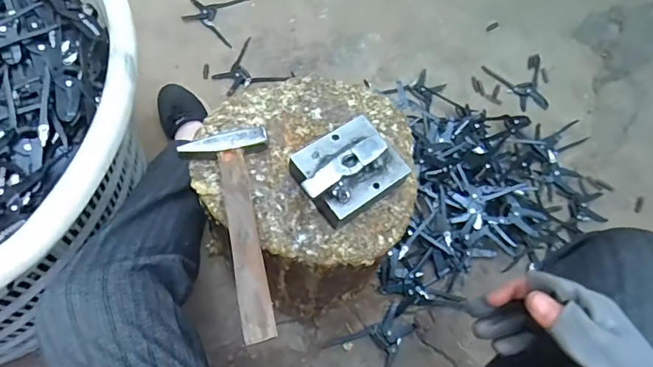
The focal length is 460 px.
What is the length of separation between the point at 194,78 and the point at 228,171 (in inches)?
20.89

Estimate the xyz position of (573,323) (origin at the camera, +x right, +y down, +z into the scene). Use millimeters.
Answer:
(155, 88, 287)

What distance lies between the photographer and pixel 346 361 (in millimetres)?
712

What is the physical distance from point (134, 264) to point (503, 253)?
58.1 cm

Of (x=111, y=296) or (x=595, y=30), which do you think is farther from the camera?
(x=595, y=30)

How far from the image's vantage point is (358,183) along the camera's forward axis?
44.3 cm

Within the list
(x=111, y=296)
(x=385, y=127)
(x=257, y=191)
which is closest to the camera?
(x=111, y=296)

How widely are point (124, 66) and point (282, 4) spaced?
0.59 meters

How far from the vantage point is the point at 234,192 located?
44.1cm

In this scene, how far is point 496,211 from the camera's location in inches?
30.95

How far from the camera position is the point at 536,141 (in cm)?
85.5

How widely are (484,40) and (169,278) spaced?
0.81m

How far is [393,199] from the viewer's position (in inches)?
18.87

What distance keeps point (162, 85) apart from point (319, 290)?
537 millimetres

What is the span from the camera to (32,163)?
0.47 metres

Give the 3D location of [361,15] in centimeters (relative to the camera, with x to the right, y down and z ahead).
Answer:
(7.7, -37.1, 100.9)

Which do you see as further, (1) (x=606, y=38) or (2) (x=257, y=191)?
(1) (x=606, y=38)

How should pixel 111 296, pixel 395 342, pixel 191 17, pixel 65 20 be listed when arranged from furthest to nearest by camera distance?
pixel 191 17 > pixel 395 342 > pixel 65 20 > pixel 111 296

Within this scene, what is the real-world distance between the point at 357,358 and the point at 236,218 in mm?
392

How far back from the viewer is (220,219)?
17.98 inches

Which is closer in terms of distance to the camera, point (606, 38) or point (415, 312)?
point (415, 312)

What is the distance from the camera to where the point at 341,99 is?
52.6 cm

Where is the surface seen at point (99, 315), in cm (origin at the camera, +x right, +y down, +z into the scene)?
(-19.0, 11.0, 38.1)
